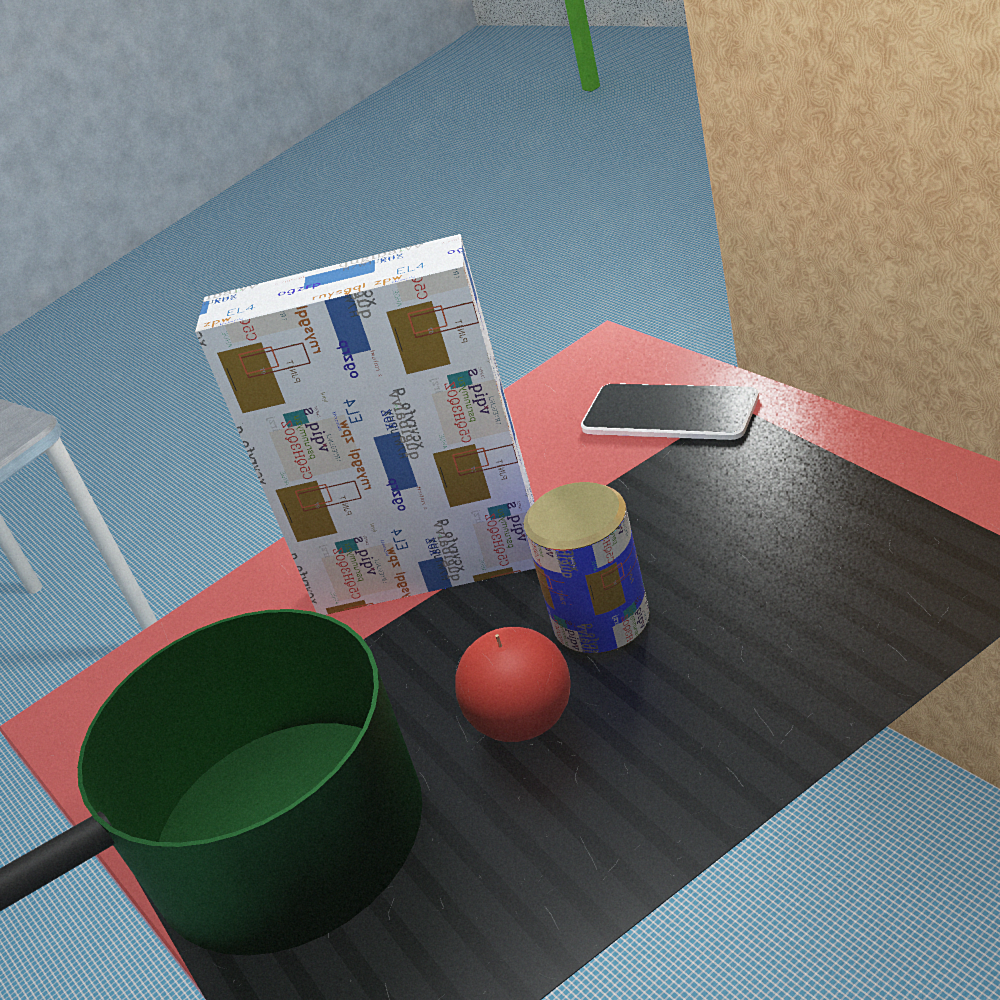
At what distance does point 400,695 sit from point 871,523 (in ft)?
1.262

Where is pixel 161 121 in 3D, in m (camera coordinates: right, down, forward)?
(-0.931, -1.041, 3.584)

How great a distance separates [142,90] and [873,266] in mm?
2748

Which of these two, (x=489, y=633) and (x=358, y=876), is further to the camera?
(x=489, y=633)

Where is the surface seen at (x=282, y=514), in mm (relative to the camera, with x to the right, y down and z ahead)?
(-169, 11, 1010)

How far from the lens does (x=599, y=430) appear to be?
118.0cm

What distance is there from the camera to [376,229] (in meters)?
3.328

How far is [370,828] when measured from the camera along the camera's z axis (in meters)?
0.813

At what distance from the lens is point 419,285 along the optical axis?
90.1 centimetres

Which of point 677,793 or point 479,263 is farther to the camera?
point 479,263

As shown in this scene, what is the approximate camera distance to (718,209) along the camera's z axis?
4.607ft

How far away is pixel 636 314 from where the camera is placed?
8.812 ft

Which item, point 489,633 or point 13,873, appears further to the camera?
point 489,633

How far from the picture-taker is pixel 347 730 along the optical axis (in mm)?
956

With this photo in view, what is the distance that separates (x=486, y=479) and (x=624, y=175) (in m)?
2.389

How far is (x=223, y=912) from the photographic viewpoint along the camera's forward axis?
79.5cm

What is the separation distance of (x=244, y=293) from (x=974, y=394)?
725 millimetres
